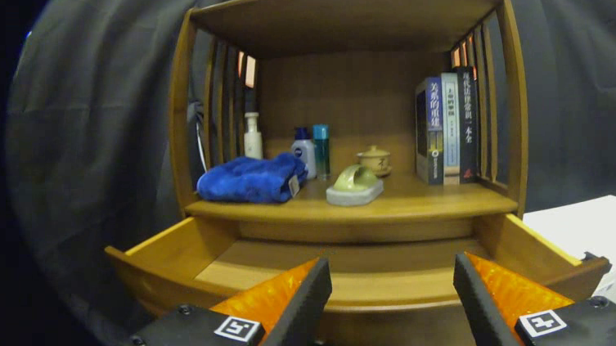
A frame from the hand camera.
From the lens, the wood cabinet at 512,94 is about 29.4 cm away.
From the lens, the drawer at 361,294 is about 34.3 cm away.
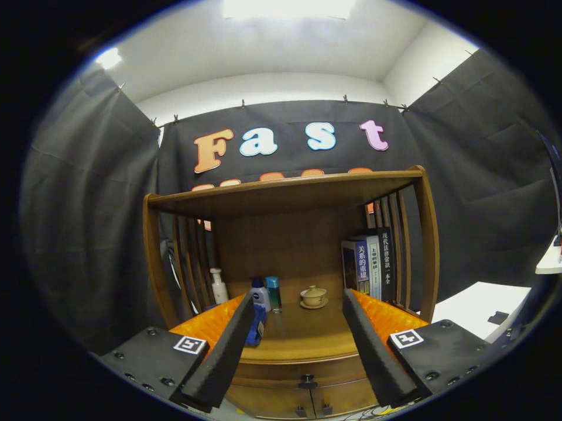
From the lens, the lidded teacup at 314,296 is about 53.0 cm away.
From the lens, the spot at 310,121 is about 116.0 cm away.
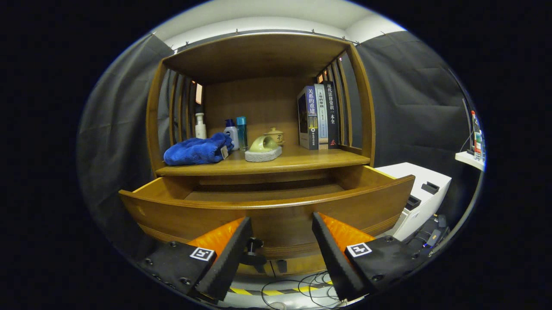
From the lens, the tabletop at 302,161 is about 31.2 cm away.
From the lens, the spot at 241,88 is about 56.3 cm away.
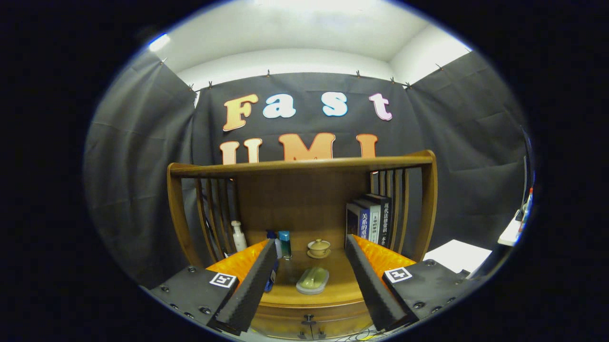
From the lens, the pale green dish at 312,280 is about 32.9 cm away.
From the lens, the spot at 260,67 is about 108.7 cm away.
